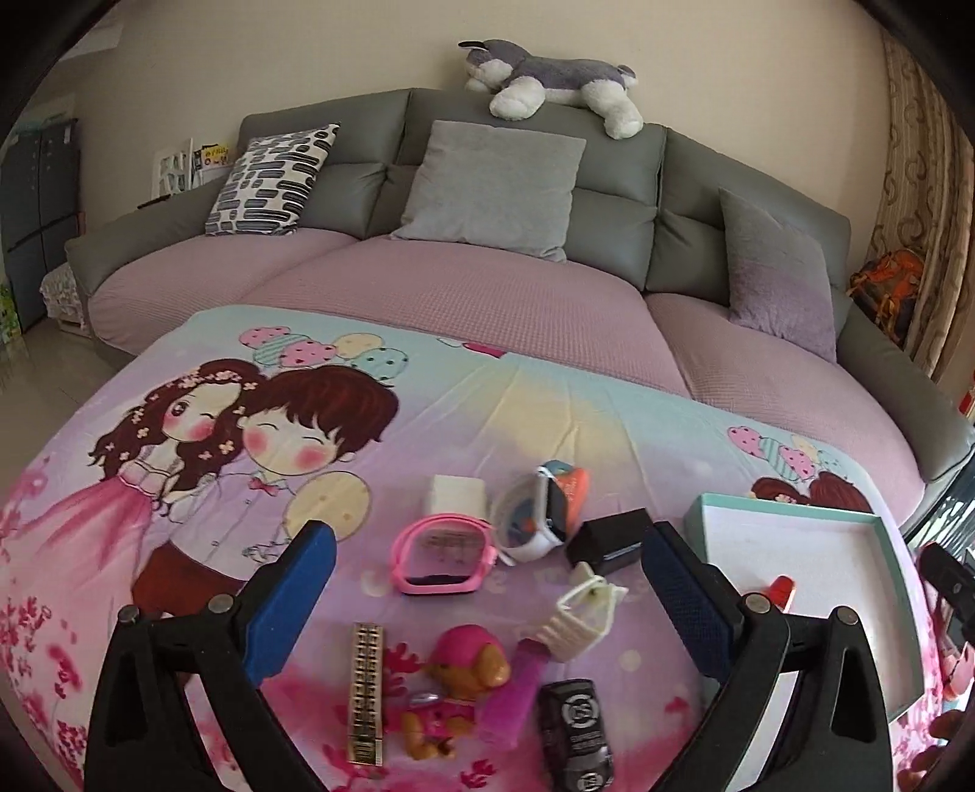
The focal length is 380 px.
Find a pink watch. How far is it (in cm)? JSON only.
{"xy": [445, 537], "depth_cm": 23.0}
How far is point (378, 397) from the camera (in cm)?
33.6
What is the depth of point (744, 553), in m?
0.24
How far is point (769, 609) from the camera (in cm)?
6.0
